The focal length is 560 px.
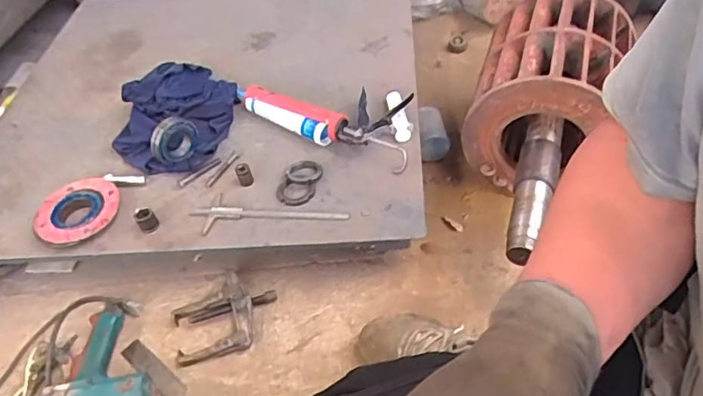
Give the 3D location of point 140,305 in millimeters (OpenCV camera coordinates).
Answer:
(-382, 196, 1013)

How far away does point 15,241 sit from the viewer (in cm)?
103.5

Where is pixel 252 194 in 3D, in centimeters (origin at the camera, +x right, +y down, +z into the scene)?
(-18.3, -0.6, 103.6)

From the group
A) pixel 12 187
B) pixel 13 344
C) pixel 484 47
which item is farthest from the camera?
pixel 484 47

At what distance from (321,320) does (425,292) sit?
0.627 feet

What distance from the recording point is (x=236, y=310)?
970 millimetres

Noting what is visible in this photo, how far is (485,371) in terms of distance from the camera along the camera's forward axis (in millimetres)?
272

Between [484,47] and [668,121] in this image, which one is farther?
[484,47]

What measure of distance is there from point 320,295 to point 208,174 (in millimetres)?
325

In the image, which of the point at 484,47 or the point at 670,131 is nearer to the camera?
the point at 670,131

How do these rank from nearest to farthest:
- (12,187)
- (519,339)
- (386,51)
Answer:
(519,339)
(12,187)
(386,51)

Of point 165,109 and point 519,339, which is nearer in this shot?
point 519,339

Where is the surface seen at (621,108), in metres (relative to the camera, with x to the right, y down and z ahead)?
(0.191, -0.063, 0.393)

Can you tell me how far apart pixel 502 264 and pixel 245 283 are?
0.470 metres

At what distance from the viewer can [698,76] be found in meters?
0.304

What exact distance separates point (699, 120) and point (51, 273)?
1111mm

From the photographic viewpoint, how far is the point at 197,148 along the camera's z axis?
3.659 feet

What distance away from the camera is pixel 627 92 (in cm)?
38.5

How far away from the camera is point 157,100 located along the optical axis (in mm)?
1135

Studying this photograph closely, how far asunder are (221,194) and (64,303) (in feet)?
1.150

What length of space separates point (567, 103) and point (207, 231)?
0.656m

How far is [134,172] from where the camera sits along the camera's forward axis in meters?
1.108

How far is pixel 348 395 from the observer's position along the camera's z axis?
45.9cm
